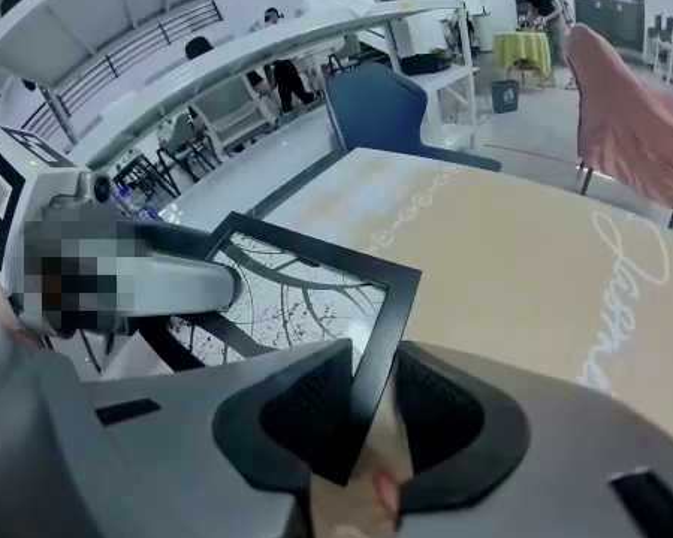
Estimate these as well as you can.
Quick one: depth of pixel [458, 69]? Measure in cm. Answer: About 90.4 centimetres.
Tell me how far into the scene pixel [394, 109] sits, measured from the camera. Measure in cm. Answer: Pixel [394, 109] sits about 67.7 centimetres away.
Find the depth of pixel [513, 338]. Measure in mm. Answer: Roughly 98 millimetres from the viewpoint.
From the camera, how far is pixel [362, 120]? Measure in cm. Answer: The camera is 63.3 centimetres from pixel [362, 120].
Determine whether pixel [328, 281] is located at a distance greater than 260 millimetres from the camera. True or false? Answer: False.
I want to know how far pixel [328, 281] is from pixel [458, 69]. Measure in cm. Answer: It's about 159.0 centimetres.
